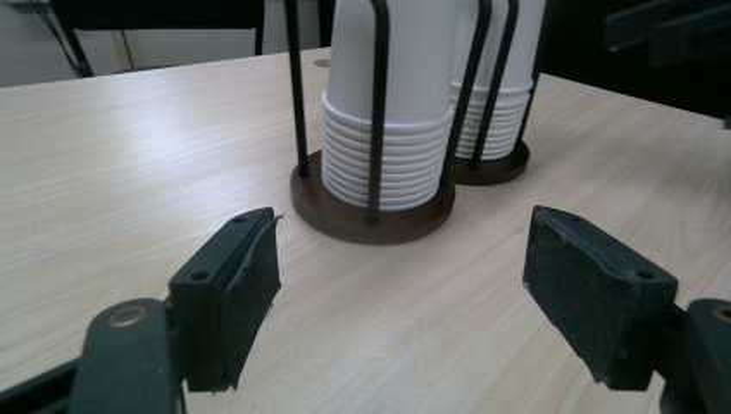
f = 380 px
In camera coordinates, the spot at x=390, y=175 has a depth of 20.3 cm.
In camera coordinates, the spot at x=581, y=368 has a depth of 15.5 cm.
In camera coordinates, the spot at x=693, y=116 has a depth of 43.1 cm.
